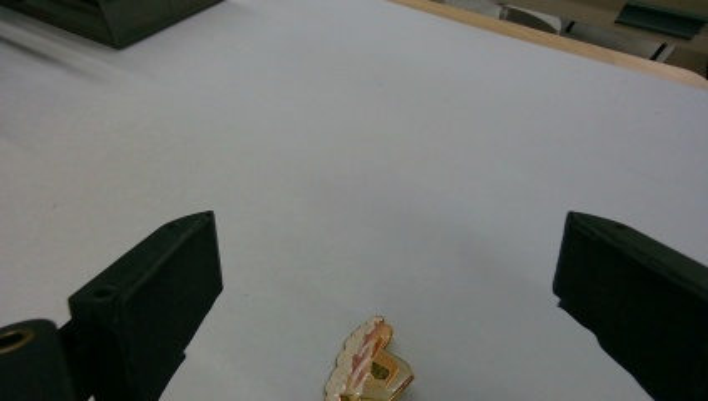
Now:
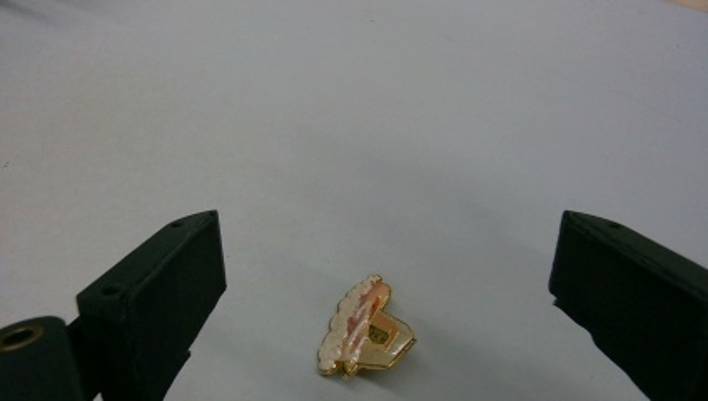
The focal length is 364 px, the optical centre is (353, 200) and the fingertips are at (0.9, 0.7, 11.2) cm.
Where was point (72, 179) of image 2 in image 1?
[110, 220]
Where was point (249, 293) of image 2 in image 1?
[263, 330]
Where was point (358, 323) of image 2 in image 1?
[361, 360]
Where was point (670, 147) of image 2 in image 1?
[652, 206]
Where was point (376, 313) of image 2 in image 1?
[378, 351]
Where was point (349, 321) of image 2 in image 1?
[354, 358]
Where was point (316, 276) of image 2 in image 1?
[325, 315]
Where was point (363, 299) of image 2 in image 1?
[367, 338]
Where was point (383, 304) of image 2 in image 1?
[385, 344]
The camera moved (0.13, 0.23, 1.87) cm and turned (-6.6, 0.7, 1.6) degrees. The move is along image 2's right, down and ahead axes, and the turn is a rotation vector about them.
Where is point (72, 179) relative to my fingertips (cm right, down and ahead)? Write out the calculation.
Same point in image 1: (110, 220)
Lens distortion: small
Corrected for the turn = (110, 220) rotated by (6.6, -0.7, -1.6) degrees = (104, 185)
Disparity in x = 104 - 72 = 32 px
Pixels from centre = 104 - 353 = -249 px
Depth = (focal length · move right - pixels from centre · move ahead) / disparity = (364 · 0.13 - (-249) · 1.87) / 32 = (47.32 - (-465.63)) / 32 = 512.95 / 32 = 16.0 cm
Right of the camera ≈ -12.5 cm
Down from the camera ≈ -0.9 cm
Offset = (right, down, depth) - fingertips = (-12.5, -0.9, 16.0) - (0.9, 0.7, 11.2) = (-13.4, -1.6, 4.8) cm
Between the fingers? no
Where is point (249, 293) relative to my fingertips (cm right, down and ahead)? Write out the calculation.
Same point in image 1: (263, 330)
Lens distortion: small
Corrected for the turn = (263, 330) rotated by (6.6, -0.7, -1.6) degrees = (264, 287)
Disparity in x = 264 - 249 = 15 px
Pixels from centre = 264 - 353 = -89 px
Depth = (focal length · move right - pixels from centre · move ahead) / disparity = (364 · 0.13 - (-89) · 1.87) / 15 = (47.32 - (-166.43)) / 15 = 213.75 / 15 = 14.2 cm
Right of the camera = (x - centre x) · depth / focal length = (249 - 353) · 14.2 / 364 = -4.1 cm
Down from the camera = (y - centre y) · depth / focal length = (293 - 200) · 14.2 / 364 = 3.6 cm
Offset = (right, down, depth) - fingertips = (-4.1, 3.6, 14.2) - (0.9, 0.7, 11.2) = (-5.0, 2.9, 3.0) cm
Between the fingers? no
